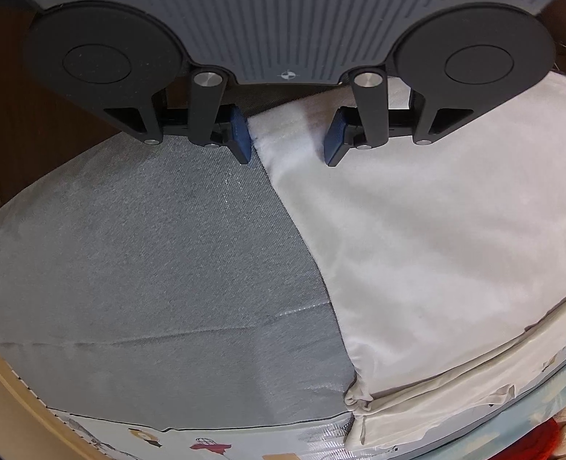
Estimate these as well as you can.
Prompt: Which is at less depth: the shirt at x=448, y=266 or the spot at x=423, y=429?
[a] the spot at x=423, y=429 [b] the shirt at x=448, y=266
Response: [b] the shirt at x=448, y=266

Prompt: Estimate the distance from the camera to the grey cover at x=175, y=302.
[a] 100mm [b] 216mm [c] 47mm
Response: [b] 216mm

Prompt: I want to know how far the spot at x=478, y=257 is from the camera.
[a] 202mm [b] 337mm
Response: [a] 202mm

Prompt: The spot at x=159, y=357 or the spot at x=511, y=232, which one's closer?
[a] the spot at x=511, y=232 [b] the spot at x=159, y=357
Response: [a] the spot at x=511, y=232

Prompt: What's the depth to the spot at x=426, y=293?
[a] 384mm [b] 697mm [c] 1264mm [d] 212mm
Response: [d] 212mm

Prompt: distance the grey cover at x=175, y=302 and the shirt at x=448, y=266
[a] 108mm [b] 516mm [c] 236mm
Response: [c] 236mm

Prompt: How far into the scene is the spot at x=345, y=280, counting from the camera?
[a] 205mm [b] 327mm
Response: [a] 205mm

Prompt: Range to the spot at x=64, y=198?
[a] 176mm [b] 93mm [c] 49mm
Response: [a] 176mm

